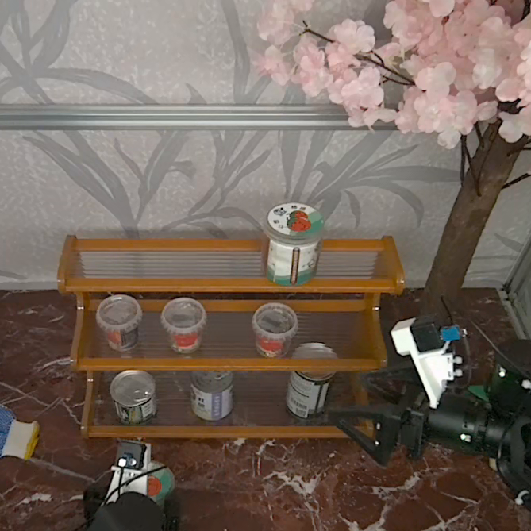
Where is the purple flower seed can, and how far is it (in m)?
(213, 394), 0.957 m
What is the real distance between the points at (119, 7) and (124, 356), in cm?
52.5
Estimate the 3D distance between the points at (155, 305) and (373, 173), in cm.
49.2
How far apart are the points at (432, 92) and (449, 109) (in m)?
0.036
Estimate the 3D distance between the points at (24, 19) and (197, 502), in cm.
78.0
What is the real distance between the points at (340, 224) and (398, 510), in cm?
55.7
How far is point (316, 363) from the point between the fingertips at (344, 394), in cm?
24.6
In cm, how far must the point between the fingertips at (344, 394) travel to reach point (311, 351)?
25.4
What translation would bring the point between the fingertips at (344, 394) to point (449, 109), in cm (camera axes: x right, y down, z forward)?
11.3, -32.5, -2.6
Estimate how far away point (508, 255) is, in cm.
121.7
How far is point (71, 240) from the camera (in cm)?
87.0
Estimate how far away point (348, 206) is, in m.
1.138
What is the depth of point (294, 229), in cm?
78.3
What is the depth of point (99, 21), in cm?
87.0
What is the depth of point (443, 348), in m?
0.598
